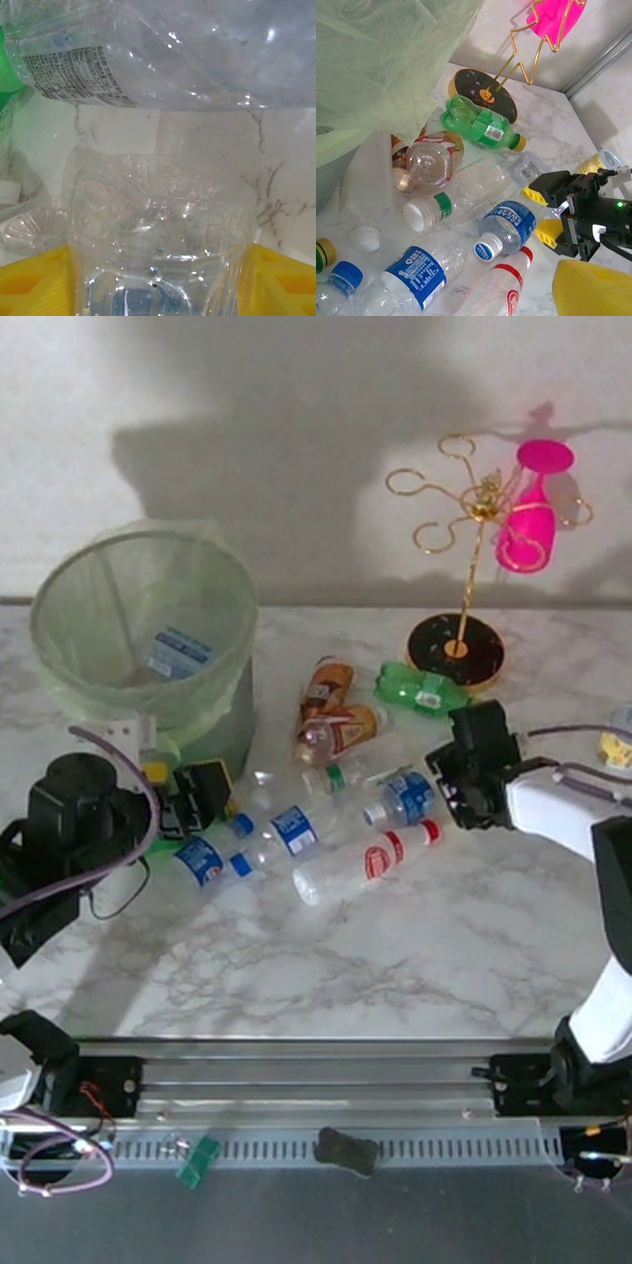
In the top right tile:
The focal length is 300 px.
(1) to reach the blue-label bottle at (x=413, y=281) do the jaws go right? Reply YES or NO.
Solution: NO
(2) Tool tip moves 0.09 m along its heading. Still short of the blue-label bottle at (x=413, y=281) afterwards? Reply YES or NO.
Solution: YES
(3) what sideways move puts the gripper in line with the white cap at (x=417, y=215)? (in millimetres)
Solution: That's 21 mm left.
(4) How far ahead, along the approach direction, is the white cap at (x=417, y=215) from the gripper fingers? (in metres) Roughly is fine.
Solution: Something like 0.22 m.
